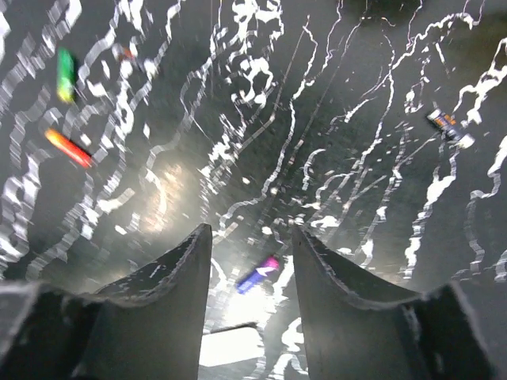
Prompt: Sideways, where's the reddish battery at <59, 140> compared to the fingertips?
Response: left: 17.9 centimetres

Prompt: How far ahead along the tool axis is the reddish battery at <59, 140> from the TCP?
Response: about 13.8 centimetres

Prompt: how far ahead of the gripper tips is the purple battery at <270, 265> along its axis
Response: about 4.8 centimetres

Prompt: For the next grasp on the purple battery at <270, 265>, shift left or shift right?
Response: right

